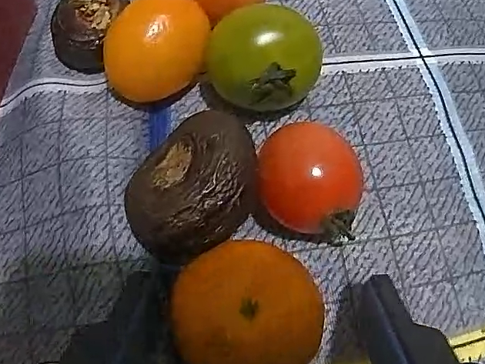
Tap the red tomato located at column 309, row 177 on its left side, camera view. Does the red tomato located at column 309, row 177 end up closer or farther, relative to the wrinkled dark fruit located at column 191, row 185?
Farther.

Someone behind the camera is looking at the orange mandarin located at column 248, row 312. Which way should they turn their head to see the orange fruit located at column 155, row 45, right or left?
Left.

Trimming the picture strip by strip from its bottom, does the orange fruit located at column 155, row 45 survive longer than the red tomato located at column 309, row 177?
Yes.

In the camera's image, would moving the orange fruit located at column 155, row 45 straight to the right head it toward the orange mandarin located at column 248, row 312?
Yes.

